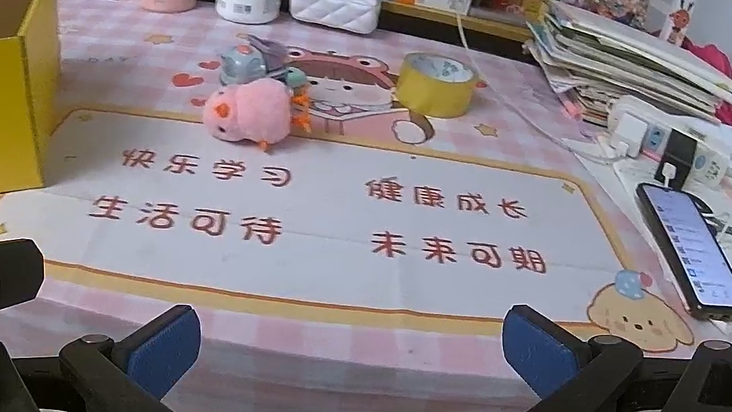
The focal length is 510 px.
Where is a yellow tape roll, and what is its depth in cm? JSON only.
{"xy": [436, 84], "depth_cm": 50.8}
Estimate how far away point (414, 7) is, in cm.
74.7
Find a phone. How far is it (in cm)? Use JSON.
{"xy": [691, 249], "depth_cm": 37.3}
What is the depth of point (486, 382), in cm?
27.1
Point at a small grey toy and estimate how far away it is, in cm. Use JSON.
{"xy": [244, 65], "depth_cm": 41.3}
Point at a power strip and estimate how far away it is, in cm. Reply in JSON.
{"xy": [714, 165], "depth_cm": 48.8}
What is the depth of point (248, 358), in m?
0.27
